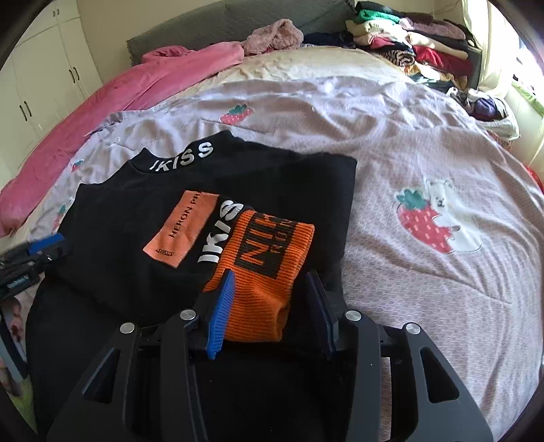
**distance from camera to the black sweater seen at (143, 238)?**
15.8 cm

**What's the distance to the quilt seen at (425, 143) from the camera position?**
18.6 cm

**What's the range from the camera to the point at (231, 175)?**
19.1 cm

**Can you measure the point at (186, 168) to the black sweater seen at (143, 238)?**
9.7 cm

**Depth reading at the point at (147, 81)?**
58.7 cm

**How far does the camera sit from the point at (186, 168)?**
21.7 cm

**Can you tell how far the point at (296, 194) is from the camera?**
15.9 cm

